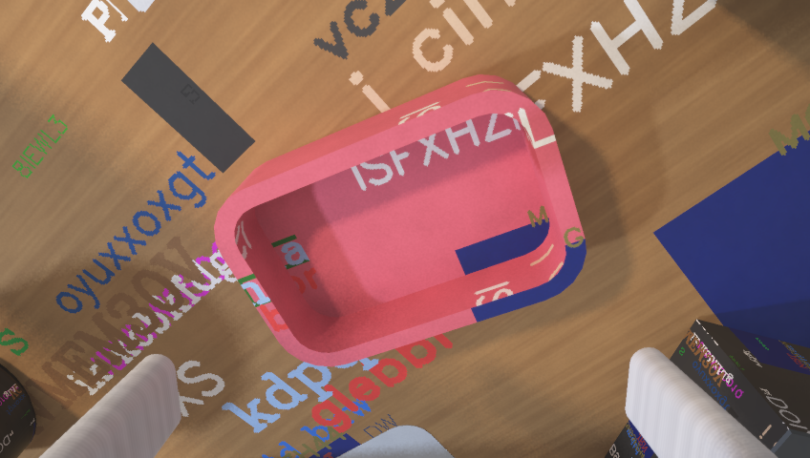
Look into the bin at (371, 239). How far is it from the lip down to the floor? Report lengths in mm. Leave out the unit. 21
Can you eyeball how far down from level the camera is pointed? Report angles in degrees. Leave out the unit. 64
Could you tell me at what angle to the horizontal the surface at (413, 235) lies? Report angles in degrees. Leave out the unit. 0
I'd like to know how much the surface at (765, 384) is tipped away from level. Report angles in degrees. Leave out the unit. 90
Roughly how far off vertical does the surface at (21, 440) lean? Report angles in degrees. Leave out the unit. 1
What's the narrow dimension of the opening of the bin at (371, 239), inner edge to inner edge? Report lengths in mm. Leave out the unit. 59
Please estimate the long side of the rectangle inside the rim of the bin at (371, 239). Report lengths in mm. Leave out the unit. 95
